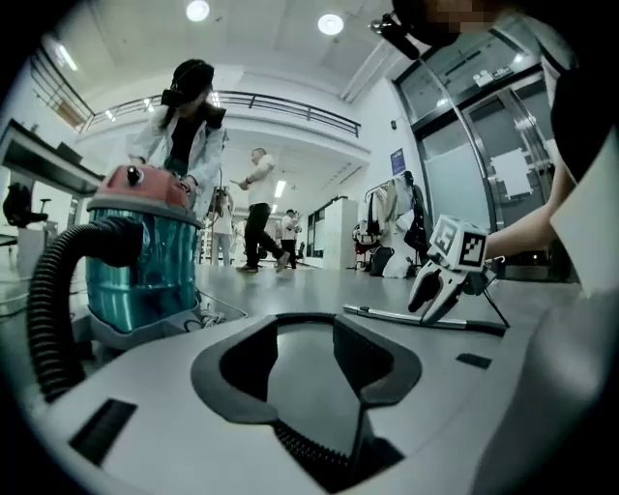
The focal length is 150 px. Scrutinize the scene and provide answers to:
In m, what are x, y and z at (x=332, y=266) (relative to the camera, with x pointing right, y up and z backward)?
(0.571, -0.489, -3.345)

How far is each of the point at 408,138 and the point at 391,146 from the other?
38.5 centimetres

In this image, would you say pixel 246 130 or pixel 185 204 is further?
pixel 246 130

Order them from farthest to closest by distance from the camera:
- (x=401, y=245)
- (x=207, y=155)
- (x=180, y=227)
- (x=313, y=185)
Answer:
(x=313, y=185)
(x=401, y=245)
(x=207, y=155)
(x=180, y=227)

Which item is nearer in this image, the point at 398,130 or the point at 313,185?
the point at 398,130

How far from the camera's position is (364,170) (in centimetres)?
302.6

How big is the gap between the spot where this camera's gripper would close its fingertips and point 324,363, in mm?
302

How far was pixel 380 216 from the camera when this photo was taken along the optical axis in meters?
2.178

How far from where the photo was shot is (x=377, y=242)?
2.494m

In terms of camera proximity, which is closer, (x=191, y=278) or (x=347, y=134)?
(x=191, y=278)

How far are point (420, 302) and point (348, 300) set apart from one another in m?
0.579

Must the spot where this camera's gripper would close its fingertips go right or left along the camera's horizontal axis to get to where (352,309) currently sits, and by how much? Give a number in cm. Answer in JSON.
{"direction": "right", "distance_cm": 20.0}

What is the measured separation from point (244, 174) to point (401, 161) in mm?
3766

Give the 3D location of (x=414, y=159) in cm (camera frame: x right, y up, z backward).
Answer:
(175.0, 142.0, -187.6)

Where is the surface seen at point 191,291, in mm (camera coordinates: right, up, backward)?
(-308, -122, -317)

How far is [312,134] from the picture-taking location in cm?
241.2

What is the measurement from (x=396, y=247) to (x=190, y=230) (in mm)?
2363

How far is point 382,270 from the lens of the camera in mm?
1772

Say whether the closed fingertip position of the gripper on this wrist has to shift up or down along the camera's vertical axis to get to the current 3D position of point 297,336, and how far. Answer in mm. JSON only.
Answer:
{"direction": "down", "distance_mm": 236}

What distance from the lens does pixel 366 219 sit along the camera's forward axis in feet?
8.181

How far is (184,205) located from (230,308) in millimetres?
448

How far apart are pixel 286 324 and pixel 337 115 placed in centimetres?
420.5

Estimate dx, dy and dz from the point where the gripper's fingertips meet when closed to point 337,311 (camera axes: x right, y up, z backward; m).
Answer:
(0.125, -0.249, -0.512)

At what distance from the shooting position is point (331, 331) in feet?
1.502

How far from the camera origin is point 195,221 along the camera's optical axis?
325mm

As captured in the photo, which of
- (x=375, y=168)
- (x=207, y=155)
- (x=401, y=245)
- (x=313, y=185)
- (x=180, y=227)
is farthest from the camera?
(x=313, y=185)

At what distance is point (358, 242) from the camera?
2568mm
